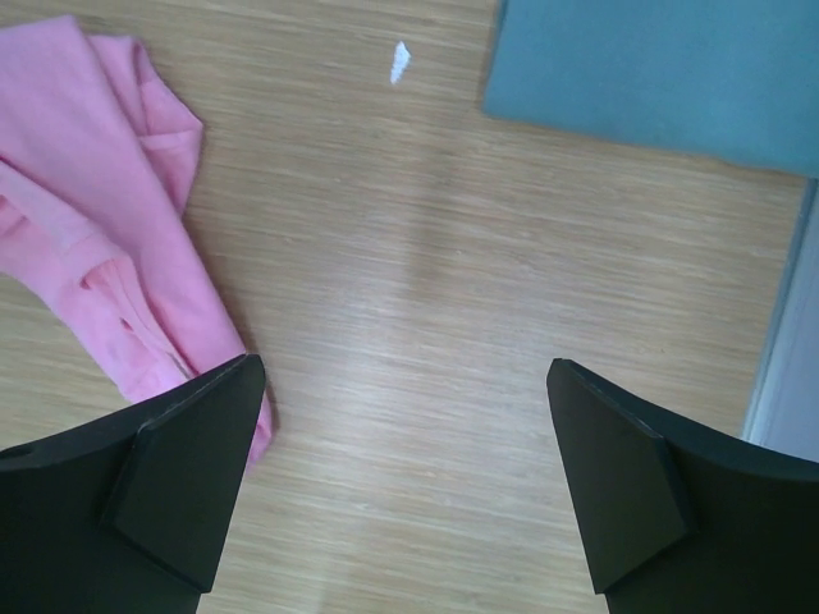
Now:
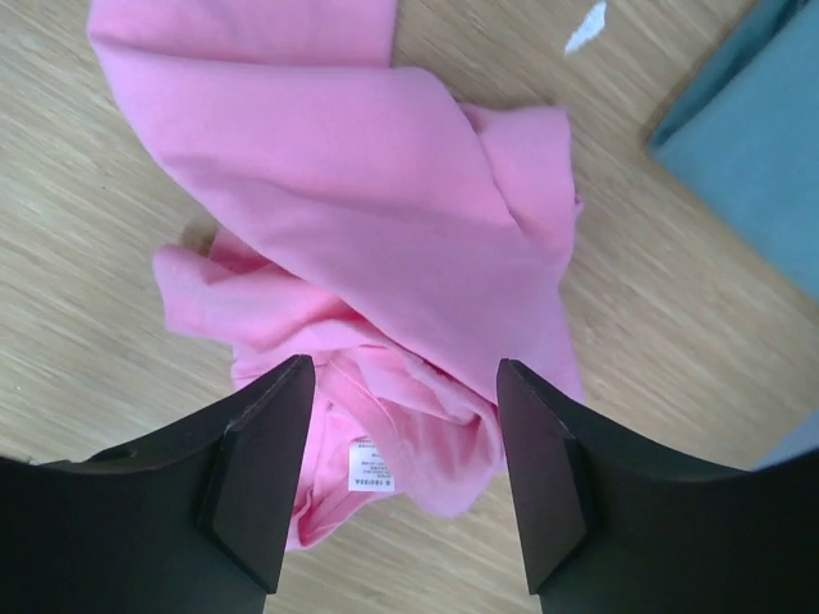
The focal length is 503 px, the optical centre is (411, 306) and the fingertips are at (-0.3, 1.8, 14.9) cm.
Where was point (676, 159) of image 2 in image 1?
[498, 105]
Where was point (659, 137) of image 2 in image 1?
[486, 100]
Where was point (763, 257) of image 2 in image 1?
[628, 143]
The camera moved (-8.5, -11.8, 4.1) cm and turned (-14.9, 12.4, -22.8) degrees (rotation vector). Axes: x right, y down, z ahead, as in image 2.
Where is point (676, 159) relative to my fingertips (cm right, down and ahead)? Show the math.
Same point in image 1: (498, 105)
Lens distortion: small
With the camera's turn undone = (498, 105) rotated by (14.9, -12.4, 22.8) degrees = (501, -19)
Parallax in y = -19 - 159 = -178 px
Pixels from centre = -19 - 306 = -325 px
Depth = (focal length * move down - pixels from centre * move ahead) / parallax = (503 * (-11.8) - (-325) * 4.1) / (-178) = (-5935.4 - (-1332.5)) / (-178) = -4602.9 / (-178) = 25.9 cm
Right of the camera: about 13.8 cm
Down from the camera: about -7.7 cm
Offset = (right, down, depth) - fingertips = (13.8, -7.7, 25.9) - (-0.3, 1.8, 14.9) = (14.1, -9.5, 11.0) cm
Is that point where the fingertips would close? no
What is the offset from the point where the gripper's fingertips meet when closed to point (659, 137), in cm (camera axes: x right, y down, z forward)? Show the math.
Same point in image 1: (486, 100)
Lens distortion: small
With the camera's turn undone = (486, 100) rotated by (14.9, -12.4, 22.8) degrees = (492, -31)
Parallax in y = -31 - 137 = -168 px
Pixels from centre = -31 - 306 = -337 px
Depth = (focal length * move down - pixels from centre * move ahead) / parallax = (503 * (-11.8) - (-337) * 4.1) / (-168) = (-5935.4 - (-1381.7)) / (-168) = -4553.7 / (-168) = 27.1 cm
Right of the camera: about 13.5 cm
Down from the camera: about -9.2 cm
Offset = (right, down, depth) - fingertips = (13.5, -9.2, 27.1) - (-0.3, 1.8, 14.9) = (13.8, -11.0, 12.2) cm
Is that point where the fingertips would close? no
